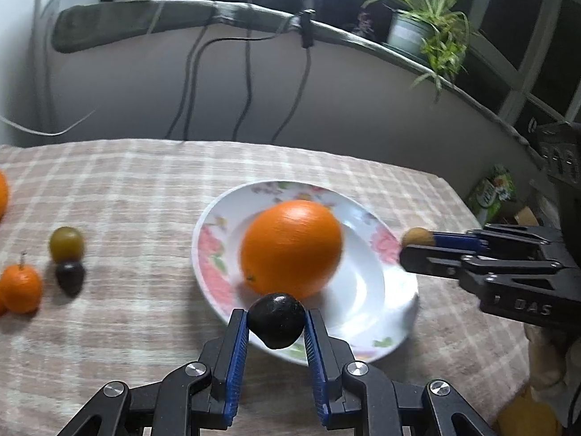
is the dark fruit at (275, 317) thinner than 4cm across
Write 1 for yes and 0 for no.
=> 1
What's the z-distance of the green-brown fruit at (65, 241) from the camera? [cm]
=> approximately 16.1cm
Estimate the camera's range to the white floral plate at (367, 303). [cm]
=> approximately 20.8cm
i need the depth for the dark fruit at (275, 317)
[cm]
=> approximately 11.2cm
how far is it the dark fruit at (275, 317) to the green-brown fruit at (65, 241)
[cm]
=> approximately 16.9cm
